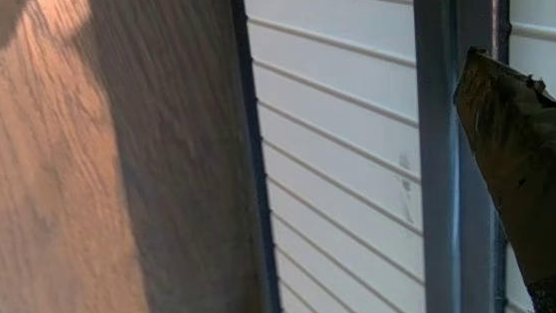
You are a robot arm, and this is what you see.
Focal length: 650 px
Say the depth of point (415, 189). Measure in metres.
0.232m
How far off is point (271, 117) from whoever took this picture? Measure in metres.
0.309m
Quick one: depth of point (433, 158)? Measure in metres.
0.199m
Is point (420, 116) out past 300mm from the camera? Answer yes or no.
No
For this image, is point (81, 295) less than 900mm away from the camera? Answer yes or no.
Yes
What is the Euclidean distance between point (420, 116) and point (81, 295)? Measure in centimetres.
31.2cm
